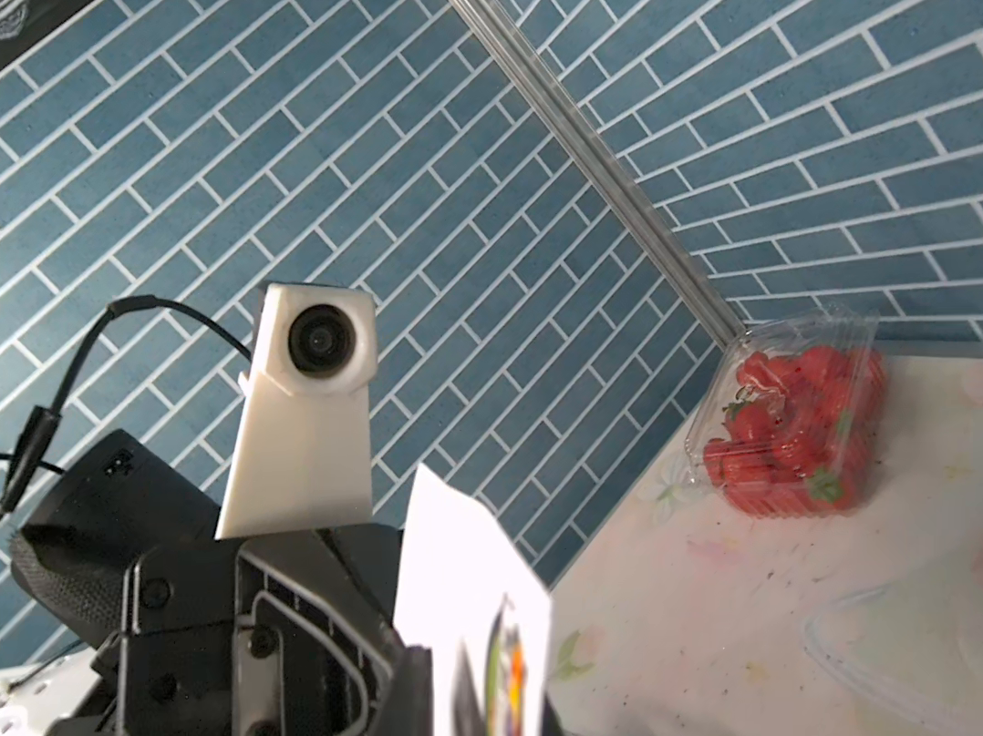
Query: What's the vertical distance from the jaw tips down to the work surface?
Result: ~38 cm.
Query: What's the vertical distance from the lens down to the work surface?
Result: ~44 cm.
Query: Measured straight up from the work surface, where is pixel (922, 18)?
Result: ~28 cm.
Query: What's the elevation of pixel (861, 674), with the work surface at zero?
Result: ~0 cm.
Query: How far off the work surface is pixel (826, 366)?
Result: ~6 cm.
